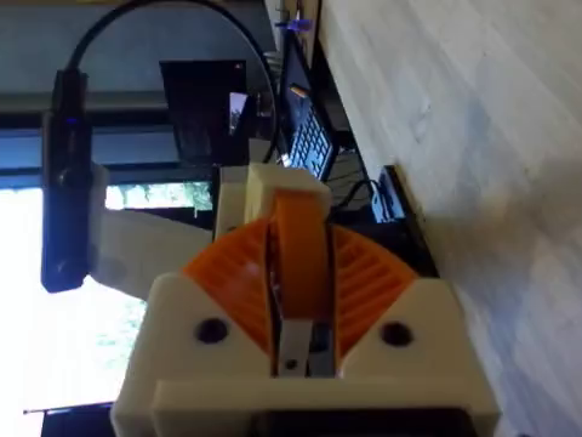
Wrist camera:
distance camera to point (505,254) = 11.8 inches.
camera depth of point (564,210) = 9.6 inches.
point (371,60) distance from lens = 21.3 inches.
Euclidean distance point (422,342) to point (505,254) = 8.2 inches.
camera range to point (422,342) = 4.8 inches.
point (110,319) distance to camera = 115.2 inches.
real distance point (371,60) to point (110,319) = 111.7 inches.
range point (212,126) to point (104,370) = 67.7 inches.
